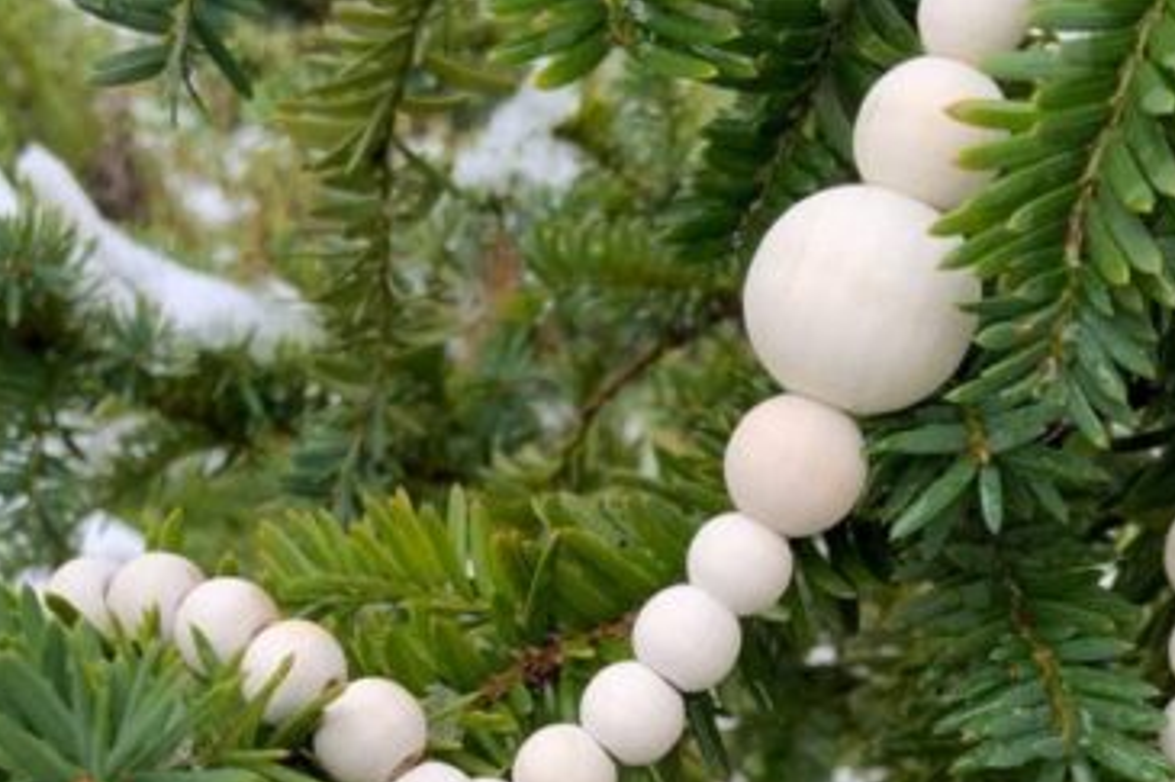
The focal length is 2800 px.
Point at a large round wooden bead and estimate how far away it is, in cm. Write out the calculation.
Pixel: (857, 304)
Opposite edges: (828, 191), (883, 410)
Size in the image = √((883 − 828)² + (410 − 191)²) = 226 px
Actual size ≈ 2.9 cm
Depth = focal length × actual size / size in the image = 2800 × 2.9 / 226 = 35.9 cm
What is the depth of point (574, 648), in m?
0.398
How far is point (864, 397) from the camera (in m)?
0.367
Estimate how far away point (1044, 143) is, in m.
0.335
